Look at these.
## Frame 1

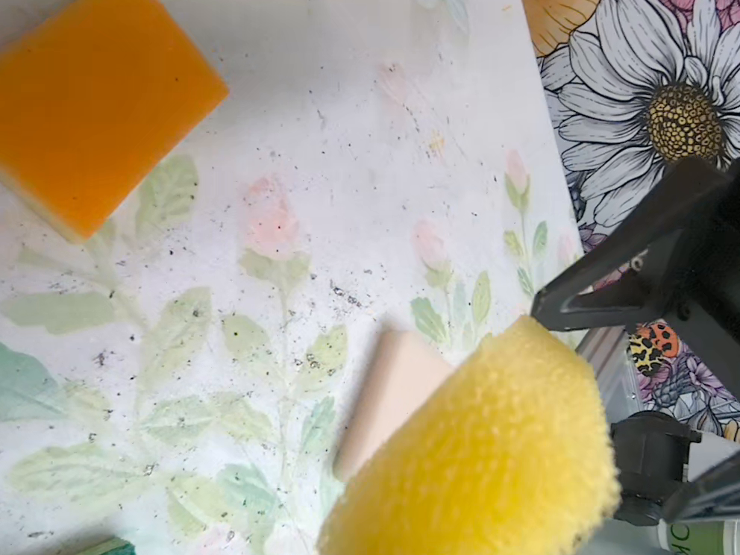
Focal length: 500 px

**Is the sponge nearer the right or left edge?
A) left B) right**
A

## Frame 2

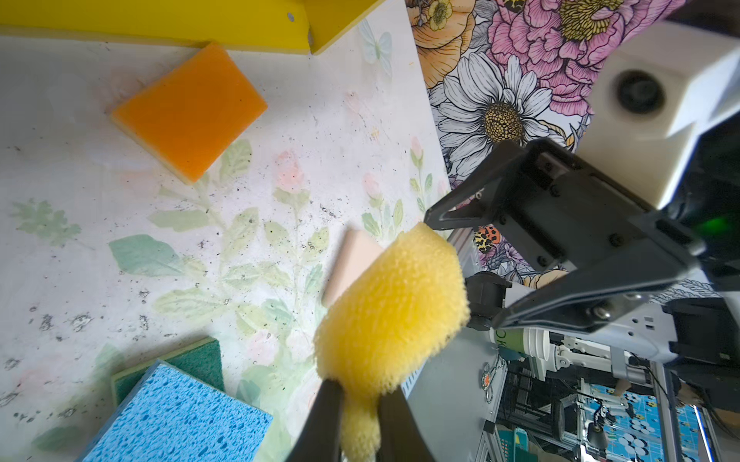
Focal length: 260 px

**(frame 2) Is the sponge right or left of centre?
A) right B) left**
B

